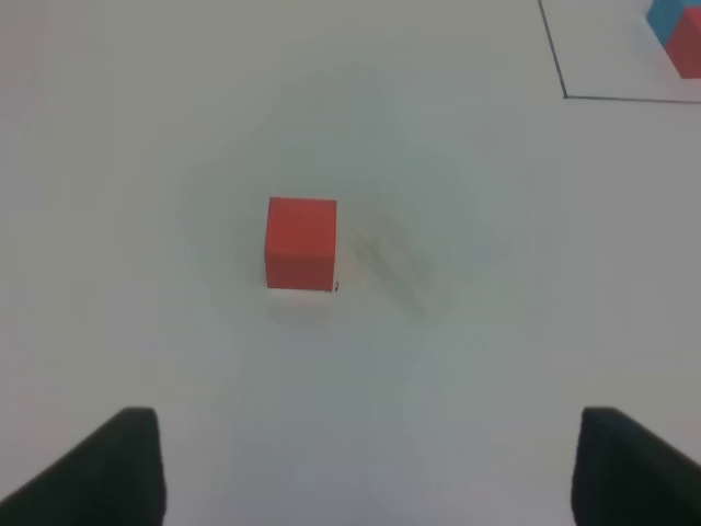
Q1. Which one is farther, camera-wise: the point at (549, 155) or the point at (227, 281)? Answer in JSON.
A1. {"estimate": "point at (549, 155)"}

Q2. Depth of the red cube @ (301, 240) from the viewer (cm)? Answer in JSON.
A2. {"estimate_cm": 35.9}

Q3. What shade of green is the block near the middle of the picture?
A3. It's red, not green.

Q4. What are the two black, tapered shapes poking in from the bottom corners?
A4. Gripper fingers

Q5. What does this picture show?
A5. A red block sits on a pale, smooth surface, with blue and red blocks partly visible in the top right corner near thin dark lines, and two dark gripper fingers at the bottom.

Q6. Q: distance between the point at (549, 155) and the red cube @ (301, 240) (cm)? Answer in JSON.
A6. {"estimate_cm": 21.0}

